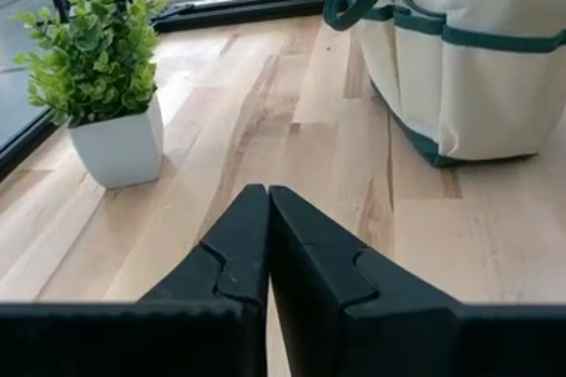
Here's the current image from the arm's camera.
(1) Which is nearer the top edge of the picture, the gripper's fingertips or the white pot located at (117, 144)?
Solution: The white pot located at (117, 144) is nearer the top of the picture than the gripper's fingertips.
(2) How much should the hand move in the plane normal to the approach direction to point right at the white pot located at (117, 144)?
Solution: Move the gripper 9.4cm left and 8.9cm down.
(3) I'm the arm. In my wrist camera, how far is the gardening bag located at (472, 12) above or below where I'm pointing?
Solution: A correction of 2.0cm up.
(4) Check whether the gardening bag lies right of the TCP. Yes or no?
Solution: yes
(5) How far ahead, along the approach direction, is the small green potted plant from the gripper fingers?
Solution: 24.1cm along the approach axis.
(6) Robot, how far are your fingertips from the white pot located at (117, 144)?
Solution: 27.9cm in a straight line.
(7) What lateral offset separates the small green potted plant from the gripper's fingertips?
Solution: Looks like 10.5cm left.
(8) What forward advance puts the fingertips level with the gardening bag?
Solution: It's 18.2cm.
